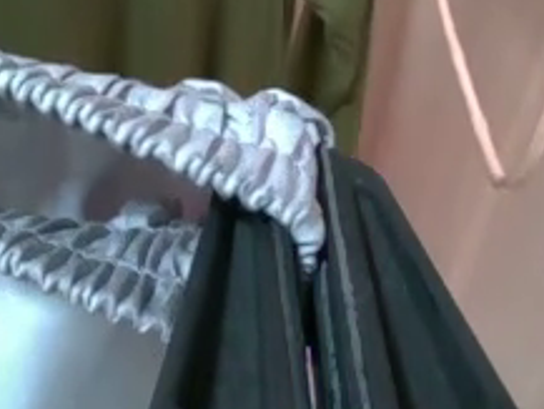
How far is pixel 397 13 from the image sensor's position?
0.669 metres

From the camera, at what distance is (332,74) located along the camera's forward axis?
699 mm

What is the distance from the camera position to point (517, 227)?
2.371ft

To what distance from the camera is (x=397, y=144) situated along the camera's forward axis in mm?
737

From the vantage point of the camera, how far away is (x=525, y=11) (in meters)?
0.628

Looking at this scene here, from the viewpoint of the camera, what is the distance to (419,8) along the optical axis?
0.660m

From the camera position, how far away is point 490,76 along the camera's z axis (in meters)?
0.666
